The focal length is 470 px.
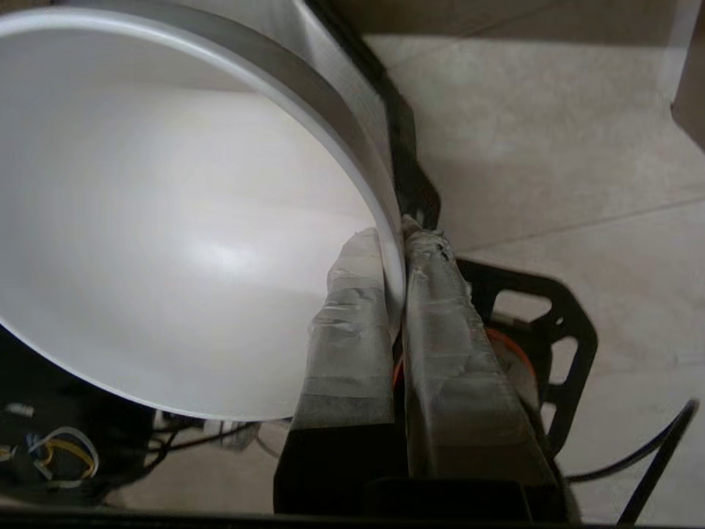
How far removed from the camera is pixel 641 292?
79.4cm

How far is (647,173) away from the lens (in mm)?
687

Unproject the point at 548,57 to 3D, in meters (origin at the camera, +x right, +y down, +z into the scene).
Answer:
(0.265, -0.280, 0.638)

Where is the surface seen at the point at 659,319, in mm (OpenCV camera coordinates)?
(534, 95, 814)

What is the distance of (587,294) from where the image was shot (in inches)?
32.34

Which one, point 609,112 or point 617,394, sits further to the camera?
point 617,394

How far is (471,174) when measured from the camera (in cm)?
75.4

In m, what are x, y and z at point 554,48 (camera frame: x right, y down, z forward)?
(0.272, -0.289, 0.631)

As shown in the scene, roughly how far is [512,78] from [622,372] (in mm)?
595

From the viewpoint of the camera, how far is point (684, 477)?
100.1 cm

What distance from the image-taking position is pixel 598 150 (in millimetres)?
688

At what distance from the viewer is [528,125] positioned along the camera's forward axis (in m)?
0.69

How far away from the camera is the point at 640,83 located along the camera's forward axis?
62.7cm

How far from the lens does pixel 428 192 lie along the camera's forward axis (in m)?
0.57

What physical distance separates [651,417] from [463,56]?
79.5 centimetres

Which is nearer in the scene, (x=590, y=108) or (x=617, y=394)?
(x=590, y=108)

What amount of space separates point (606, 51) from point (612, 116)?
0.09 metres

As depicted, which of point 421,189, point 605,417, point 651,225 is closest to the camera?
point 421,189

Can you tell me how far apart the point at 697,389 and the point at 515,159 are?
57.9cm

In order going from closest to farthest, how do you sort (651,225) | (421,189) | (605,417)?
1. (421,189)
2. (651,225)
3. (605,417)

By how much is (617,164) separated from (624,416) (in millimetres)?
550

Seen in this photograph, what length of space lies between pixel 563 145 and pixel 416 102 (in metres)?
0.23

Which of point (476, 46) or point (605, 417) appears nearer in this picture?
point (476, 46)
